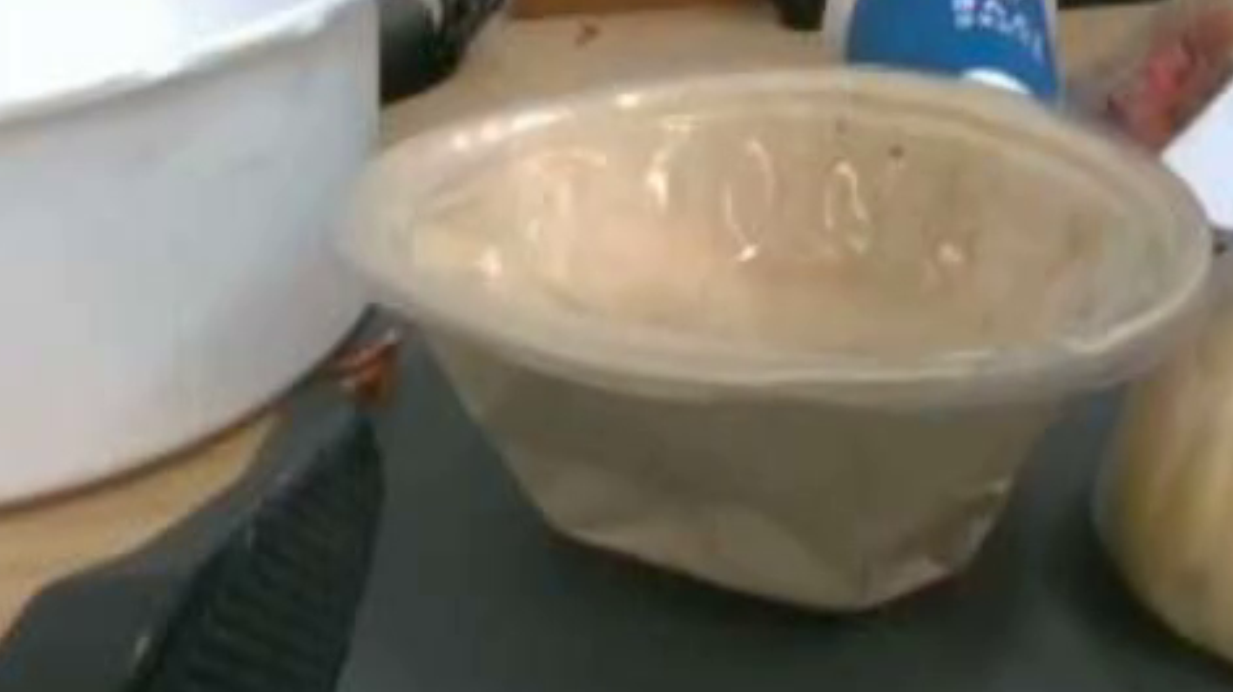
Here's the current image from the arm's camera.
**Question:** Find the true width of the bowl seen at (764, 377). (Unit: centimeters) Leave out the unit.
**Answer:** 12.3

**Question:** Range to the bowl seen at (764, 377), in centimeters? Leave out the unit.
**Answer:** 21.9

